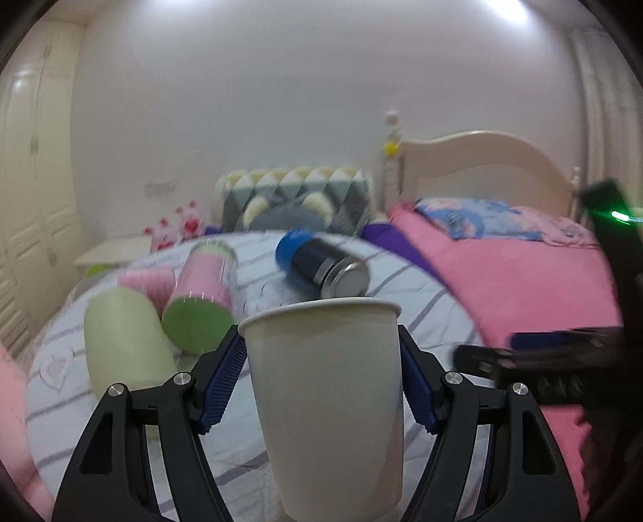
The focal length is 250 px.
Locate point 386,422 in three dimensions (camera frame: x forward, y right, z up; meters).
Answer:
(0.074, 0.026, -0.057)

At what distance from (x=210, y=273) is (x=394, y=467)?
20.9 centimetres

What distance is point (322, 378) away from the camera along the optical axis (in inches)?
2.93

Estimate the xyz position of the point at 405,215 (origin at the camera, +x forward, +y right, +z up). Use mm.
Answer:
(1122, 430, 235)

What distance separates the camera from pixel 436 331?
0.216 m

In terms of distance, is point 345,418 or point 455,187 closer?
point 345,418

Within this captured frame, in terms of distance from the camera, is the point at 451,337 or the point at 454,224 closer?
the point at 451,337

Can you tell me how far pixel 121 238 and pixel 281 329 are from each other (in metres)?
1.850

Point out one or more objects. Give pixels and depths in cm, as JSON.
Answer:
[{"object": "pale green cylinder", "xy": [125, 341], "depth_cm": 12.0}, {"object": "white paper cup", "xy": [326, 406], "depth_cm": 7.2}]

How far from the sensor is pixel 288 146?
1.119m

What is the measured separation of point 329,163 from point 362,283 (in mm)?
1043

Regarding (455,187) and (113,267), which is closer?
(113,267)

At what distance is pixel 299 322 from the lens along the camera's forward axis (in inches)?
3.16

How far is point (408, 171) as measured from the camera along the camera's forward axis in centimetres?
113.5

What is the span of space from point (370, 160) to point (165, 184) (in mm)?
1147

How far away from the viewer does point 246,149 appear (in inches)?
44.22

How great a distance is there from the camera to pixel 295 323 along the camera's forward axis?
0.081m

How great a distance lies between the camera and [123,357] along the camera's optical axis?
0.362 ft
